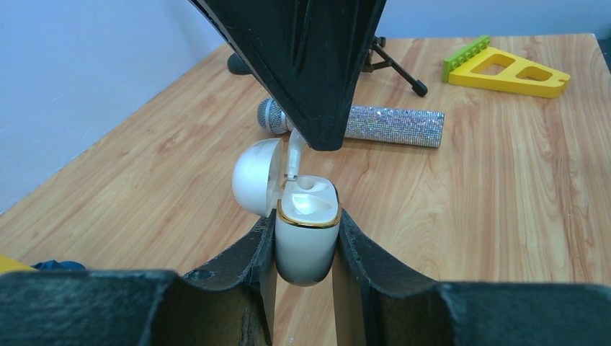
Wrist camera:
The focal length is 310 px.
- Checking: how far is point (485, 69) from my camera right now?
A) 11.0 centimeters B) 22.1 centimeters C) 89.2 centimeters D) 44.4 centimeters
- D)
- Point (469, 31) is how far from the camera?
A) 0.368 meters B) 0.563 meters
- B)
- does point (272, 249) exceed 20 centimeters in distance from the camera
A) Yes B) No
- B)
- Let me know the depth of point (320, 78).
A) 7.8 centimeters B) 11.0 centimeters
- B)
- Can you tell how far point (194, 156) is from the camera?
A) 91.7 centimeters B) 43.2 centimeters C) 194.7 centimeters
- B)
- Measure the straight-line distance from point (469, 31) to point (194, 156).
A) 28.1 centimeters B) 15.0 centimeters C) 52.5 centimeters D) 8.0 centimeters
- C)
